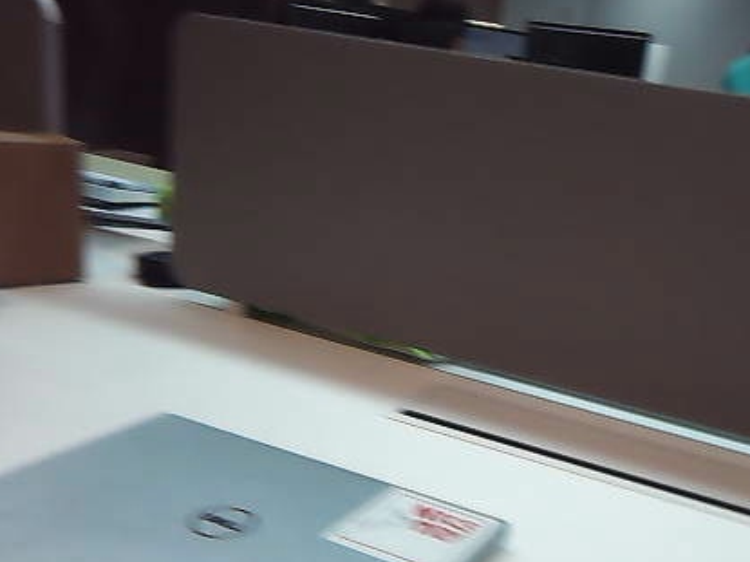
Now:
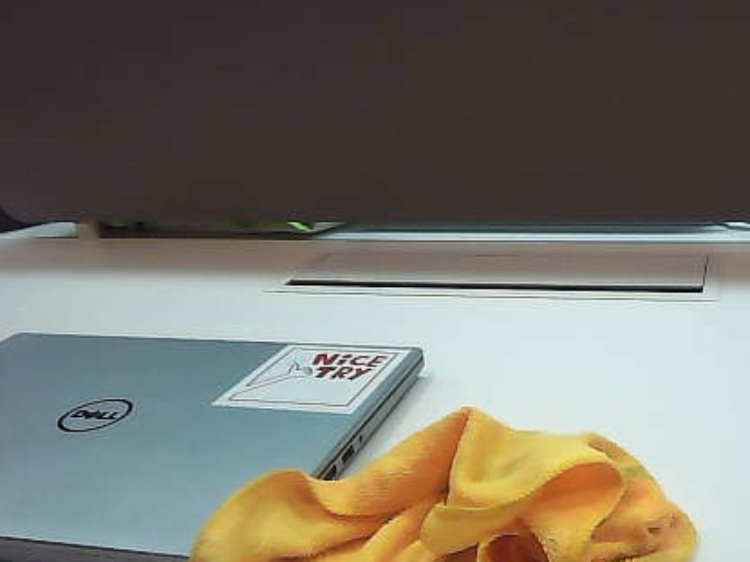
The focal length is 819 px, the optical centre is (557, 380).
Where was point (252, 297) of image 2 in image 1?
[367, 419]
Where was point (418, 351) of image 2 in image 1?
[508, 525]
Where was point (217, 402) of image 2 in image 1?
[327, 535]
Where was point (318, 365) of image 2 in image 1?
[419, 519]
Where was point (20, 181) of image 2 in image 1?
[192, 255]
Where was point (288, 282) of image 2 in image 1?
[401, 411]
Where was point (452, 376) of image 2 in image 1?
[531, 552]
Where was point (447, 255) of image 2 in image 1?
[544, 417]
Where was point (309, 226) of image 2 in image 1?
[430, 355]
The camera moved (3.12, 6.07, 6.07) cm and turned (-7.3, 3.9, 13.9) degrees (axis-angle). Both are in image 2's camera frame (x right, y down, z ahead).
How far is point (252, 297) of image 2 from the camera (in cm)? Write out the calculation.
Match in image 1: (367, 419)
Lens distortion: small
With the camera's turn undone = (367, 419) rotated by (7.3, -3.9, -13.9) degrees = (311, 367)
Parallax in y = 367 - 297 = 70 px
Pixels from centre = 367 - 380 = -13 px
Depth = (focal length · move down - pixels from centre · move ahead) / parallax = (819 · 6.07 - (-13) · 6.07) / 70 = (4971.33 - (-78.91)) / 70 = 5050.24 / 70 = 72.1 cm
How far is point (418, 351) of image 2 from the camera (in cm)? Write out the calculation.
Match in image 1: (508, 525)
Lens distortion: small
With the camera's turn undone = (508, 525) rotated by (7.3, -3.9, -13.9) degrees = (477, 435)
Parallax in y = 435 - 351 = 84 px
Pixels from centre = 435 - 380 = 55 px
Depth = (focal length · move down - pixels from centre · move ahead) / parallax = (819 · 6.07 - 55 · 6.07) / 84 = (4971.33 - 333.85) / 84 = 4637.48 / 84 = 55.2 cm
